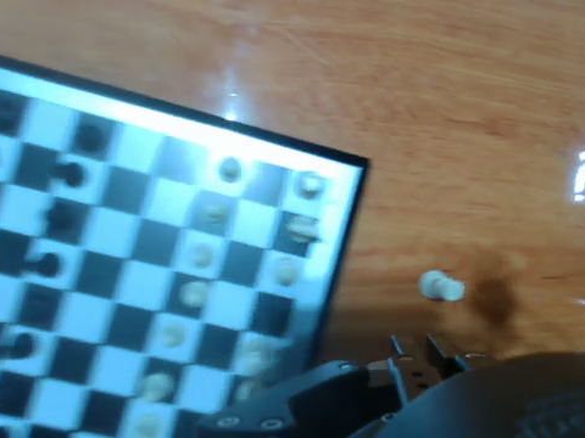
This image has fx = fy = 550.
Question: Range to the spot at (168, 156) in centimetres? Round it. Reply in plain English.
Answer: The spot at (168, 156) has a depth from the camera of 29 centimetres.

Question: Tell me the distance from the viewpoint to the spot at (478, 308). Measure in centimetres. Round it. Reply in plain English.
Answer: The depth of the spot at (478, 308) is 32 centimetres.

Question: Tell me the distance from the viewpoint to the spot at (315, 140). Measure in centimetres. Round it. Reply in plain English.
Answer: Along the camera's viewing axis, the spot at (315, 140) is 31 centimetres out.

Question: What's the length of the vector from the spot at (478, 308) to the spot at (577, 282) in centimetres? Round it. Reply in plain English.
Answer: The distance separating the spot at (478, 308) and the spot at (577, 282) is roughly 6 centimetres.

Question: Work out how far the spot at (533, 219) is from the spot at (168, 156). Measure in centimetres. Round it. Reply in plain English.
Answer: distance from the spot at (533, 219) to the spot at (168, 156) is roughly 21 centimetres

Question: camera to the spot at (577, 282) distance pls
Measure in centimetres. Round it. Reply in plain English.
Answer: From the lens, the spot at (577, 282) is about 32 centimetres away.

